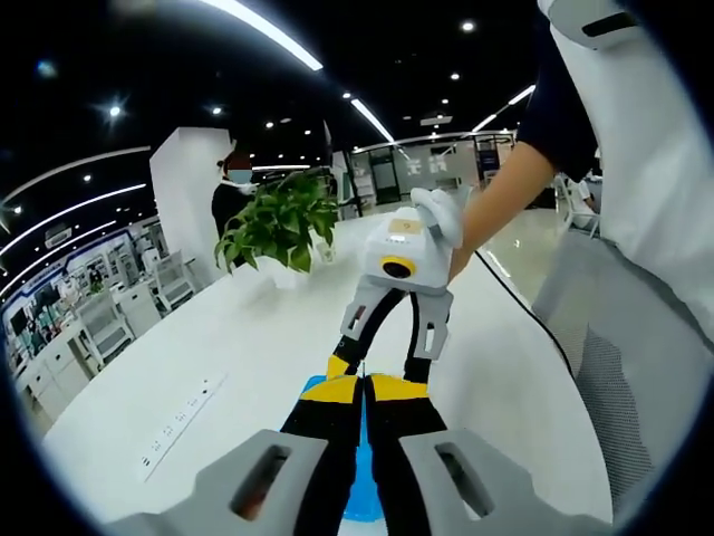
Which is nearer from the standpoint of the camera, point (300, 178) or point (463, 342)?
point (463, 342)

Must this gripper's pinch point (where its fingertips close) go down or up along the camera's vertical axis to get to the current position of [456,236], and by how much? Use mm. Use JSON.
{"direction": "up", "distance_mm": 83}

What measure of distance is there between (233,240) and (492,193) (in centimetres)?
64.0

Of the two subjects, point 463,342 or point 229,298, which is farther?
point 229,298

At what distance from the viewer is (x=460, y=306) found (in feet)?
1.438

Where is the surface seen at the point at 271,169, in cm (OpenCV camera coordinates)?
(-201.8, -222.4, 465.9)

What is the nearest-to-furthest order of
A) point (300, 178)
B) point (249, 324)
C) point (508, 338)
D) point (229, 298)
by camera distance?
point (508, 338) < point (249, 324) < point (300, 178) < point (229, 298)

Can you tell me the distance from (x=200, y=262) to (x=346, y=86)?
11.516 feet

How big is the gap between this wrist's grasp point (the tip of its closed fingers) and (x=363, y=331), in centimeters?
9.9

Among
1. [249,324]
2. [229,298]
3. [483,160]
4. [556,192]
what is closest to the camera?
[249,324]

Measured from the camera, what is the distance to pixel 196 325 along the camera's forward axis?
59.4 centimetres

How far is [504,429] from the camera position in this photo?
0.181 meters

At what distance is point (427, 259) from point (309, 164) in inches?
228.24

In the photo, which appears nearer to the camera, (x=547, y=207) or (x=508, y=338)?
(x=508, y=338)

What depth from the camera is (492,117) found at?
4406mm

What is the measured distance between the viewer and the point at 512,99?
336.5 cm

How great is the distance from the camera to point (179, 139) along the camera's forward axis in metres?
2.067

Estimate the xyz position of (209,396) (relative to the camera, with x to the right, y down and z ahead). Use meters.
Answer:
(-0.273, 0.229, 0.308)

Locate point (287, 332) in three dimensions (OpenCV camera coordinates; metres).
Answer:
(-0.164, 0.139, 0.485)

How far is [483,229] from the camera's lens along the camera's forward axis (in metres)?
0.248

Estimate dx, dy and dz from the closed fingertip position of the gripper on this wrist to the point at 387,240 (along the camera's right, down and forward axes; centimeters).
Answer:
(1.5, -7.9, 5.5)

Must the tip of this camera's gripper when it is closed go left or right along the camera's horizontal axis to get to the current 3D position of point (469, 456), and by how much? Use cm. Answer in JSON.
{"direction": "right", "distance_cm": 2.5}

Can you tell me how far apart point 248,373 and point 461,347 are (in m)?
0.375

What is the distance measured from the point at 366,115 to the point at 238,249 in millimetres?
4774

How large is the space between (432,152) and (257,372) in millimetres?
5916

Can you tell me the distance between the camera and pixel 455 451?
0.046 m

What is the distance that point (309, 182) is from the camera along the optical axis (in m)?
0.679
